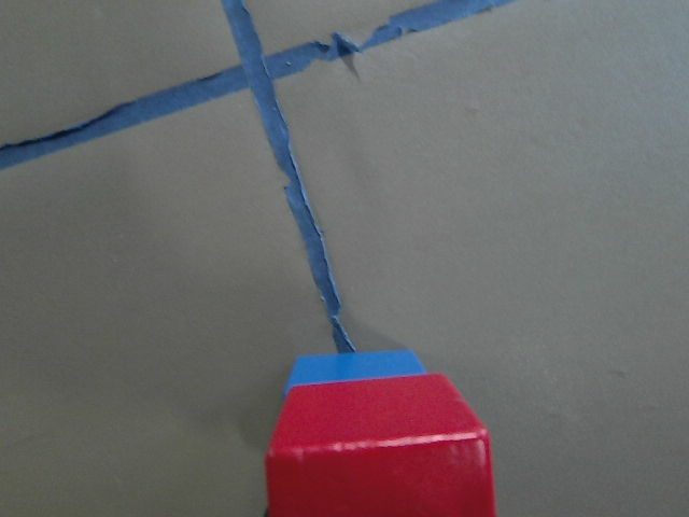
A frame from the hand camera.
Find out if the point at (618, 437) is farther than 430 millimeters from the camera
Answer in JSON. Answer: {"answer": false}
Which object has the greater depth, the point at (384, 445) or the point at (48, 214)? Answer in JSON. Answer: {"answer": "point at (48, 214)"}
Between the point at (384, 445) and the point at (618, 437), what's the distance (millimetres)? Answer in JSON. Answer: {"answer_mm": 149}
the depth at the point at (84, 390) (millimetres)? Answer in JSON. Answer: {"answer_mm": 210}
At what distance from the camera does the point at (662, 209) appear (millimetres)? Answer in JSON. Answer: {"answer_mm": 212}
